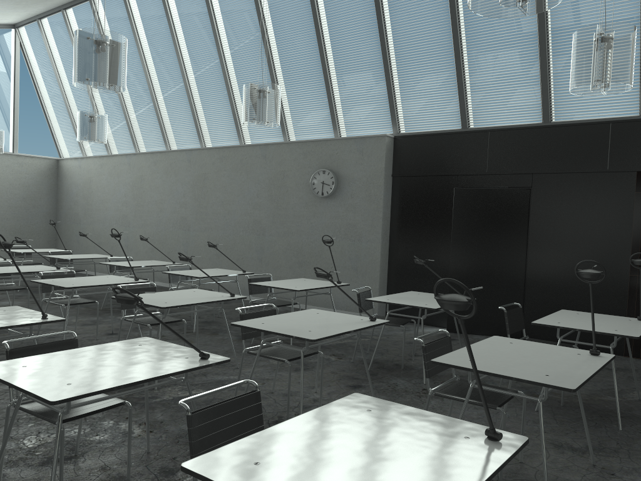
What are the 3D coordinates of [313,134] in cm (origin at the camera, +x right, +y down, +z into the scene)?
(-11, -162, 849)

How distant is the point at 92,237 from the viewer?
11.8m

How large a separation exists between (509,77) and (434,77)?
971 millimetres

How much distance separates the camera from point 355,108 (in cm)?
791

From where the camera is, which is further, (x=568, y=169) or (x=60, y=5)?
(x=60, y=5)

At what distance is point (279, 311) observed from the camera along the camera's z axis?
8.05m

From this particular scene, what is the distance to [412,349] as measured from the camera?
5940 millimetres

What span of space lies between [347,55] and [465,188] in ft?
8.26

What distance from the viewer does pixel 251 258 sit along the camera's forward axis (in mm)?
8995

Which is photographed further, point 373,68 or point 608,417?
point 373,68

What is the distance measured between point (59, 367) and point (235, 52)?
23.9 feet

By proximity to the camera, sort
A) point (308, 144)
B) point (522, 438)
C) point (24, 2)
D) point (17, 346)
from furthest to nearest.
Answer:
point (24, 2) > point (308, 144) > point (17, 346) > point (522, 438)

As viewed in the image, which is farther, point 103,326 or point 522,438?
point 103,326

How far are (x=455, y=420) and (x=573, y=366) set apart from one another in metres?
1.16

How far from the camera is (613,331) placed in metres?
3.87

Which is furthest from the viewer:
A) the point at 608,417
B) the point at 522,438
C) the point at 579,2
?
the point at 579,2

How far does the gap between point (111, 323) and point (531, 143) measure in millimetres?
5469

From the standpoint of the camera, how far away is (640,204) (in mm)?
5837

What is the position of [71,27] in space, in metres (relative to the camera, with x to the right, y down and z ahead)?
(-4.95, -4.23, 11.02)

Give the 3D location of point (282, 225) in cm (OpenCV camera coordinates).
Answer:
(-59, -23, 858)

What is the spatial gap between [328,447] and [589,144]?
5564mm

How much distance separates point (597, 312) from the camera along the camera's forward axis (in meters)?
6.12

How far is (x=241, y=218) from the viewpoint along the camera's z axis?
912 cm
